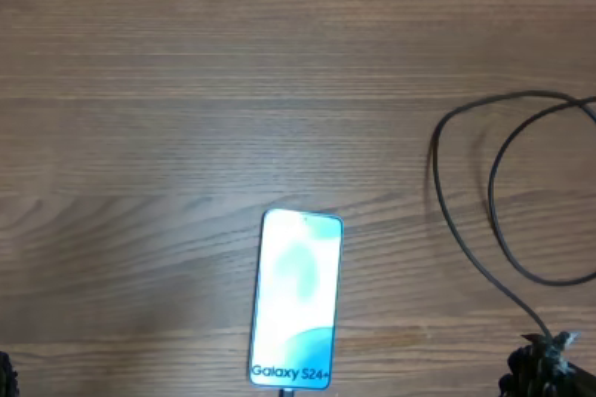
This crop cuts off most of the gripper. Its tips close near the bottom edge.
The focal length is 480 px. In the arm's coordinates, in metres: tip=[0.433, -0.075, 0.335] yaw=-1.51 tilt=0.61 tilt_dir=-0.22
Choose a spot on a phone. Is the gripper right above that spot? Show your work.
Phone: pixel (300, 251)
Going straight down, the gripper lands at: (174, 292)
Gap right in the image ≈ 0.114 m
Gap up in the image ≈ 0.038 m
Image right, in the arm's axes = (cos(yaw), sin(yaw)) = (cos(-1.51), sin(-1.51)) = (0.061, -0.998)
Image up, in the arm's axes = (-sin(yaw), cos(yaw)) = (0.998, 0.061)
Move = gap right × image right + gap up × image up = 0.114 × (0.061, -0.998) + 0.038 × (0.998, 0.061) = (0.045, -0.111) m
New position = tip + move = (0.433, -0.075) + (0.045, -0.111) = (0.478, -0.186) m
Distance to move = √(0.045² + (-0.111)²) = 0.120 m
Lined up (within 0.02 m)? 0.120 ≥ 0.02, so no
